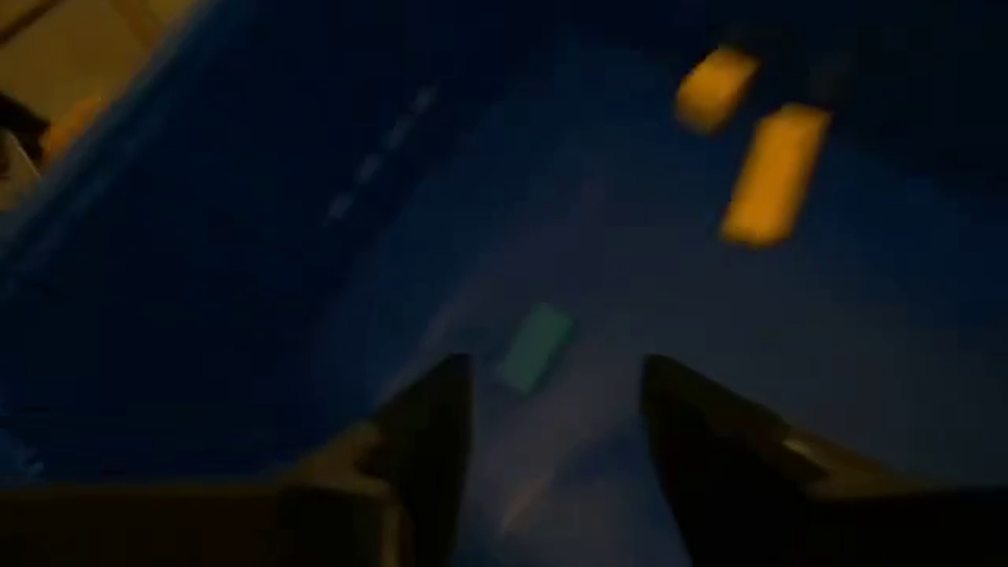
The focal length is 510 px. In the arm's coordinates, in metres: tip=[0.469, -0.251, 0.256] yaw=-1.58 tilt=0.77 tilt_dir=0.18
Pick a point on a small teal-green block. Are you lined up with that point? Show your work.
Small teal-green block: at (536, 347)
Where the gripper would land if lowered vertically: (590, 453)
Error right in the image ~ -0.032 m
Error up in the image ~ 0.068 m
Image right, in the arm's axes = (cos(yaw), sin(yaw)) = (cos(-1.58), sin(-1.58)) = (-0.009, -1.000)
Image up, in the arm's axes = (-sin(yaw), cos(yaw)) = (1.000, -0.009)
Move = error right * image right + error up * image up = -0.032 * (-0.009, -1.000) + 0.068 * (1.000, -0.009) = (0.068, 0.031) m
Target = tip + move = (0.469, -0.251) + (0.068, 0.031) = (0.537, -0.220) m
Length of the move = sqrt(0.068**2 + 0.031**2) = 0.075 m
Lined up (within 0.02 m)? 0.075 >= 0.02, so no
